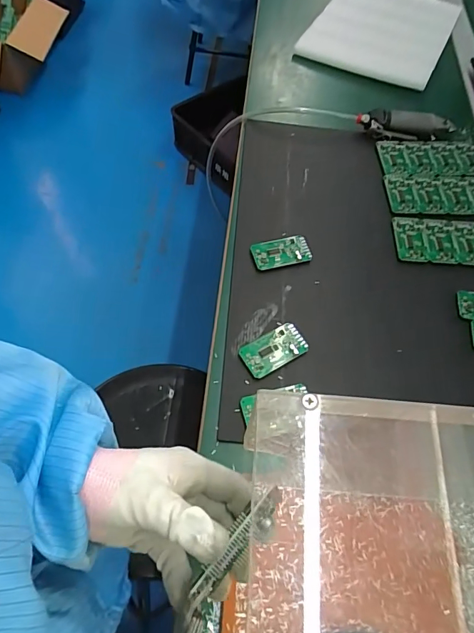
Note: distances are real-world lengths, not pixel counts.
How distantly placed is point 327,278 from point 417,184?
23.7 centimetres

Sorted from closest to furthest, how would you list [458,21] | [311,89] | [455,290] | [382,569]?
[382,569] → [455,290] → [311,89] → [458,21]

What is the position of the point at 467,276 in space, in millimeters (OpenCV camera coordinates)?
(308, -53, 569)

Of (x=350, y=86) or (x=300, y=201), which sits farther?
(x=350, y=86)

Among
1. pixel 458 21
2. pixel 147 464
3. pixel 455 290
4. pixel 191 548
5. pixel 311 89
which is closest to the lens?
pixel 191 548

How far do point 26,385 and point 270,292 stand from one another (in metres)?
0.327

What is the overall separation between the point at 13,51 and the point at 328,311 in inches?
73.17

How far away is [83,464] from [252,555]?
9.09 inches

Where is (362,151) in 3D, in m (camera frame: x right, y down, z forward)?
(0.204, -0.269, 0.696)

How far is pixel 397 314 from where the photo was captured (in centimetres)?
53.9

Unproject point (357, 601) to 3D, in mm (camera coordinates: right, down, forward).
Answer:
(108, 254, 381)

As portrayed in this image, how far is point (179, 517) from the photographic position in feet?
0.779

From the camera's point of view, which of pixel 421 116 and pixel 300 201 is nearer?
pixel 300 201

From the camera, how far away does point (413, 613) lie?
37.9 cm

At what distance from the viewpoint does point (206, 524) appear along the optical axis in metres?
0.232

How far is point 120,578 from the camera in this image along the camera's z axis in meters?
0.409

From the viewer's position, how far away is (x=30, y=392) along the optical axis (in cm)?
26.7

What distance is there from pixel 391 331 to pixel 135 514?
394mm

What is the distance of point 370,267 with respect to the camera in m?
0.573

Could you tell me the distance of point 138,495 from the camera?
9.53 inches

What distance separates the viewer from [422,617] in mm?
380

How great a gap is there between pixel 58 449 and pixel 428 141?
723 mm

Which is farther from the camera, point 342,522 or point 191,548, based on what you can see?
point 342,522
